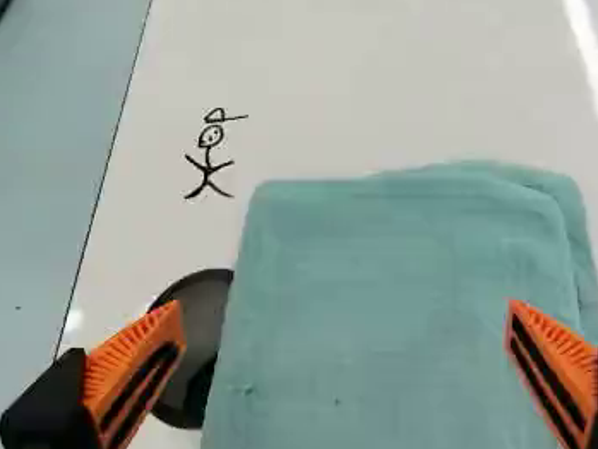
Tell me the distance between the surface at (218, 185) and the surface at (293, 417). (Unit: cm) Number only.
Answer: 15.1
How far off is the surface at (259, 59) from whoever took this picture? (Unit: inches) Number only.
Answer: 12.7
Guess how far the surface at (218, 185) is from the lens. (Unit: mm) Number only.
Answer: 277
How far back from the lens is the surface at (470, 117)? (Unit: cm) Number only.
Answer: 25.3
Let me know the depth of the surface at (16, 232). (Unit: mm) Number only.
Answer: 1367
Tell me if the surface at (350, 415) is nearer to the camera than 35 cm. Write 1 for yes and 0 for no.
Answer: 1
